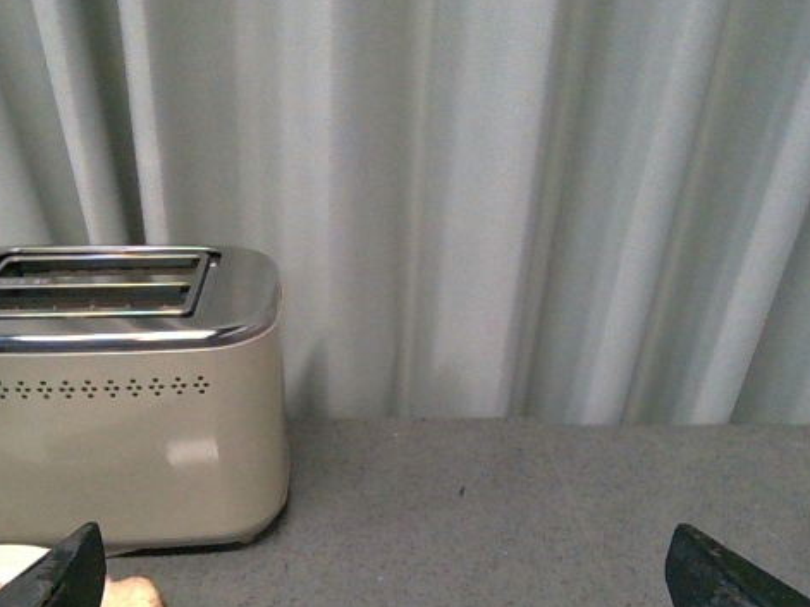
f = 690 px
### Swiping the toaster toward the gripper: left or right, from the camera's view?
right

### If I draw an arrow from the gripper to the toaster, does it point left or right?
left

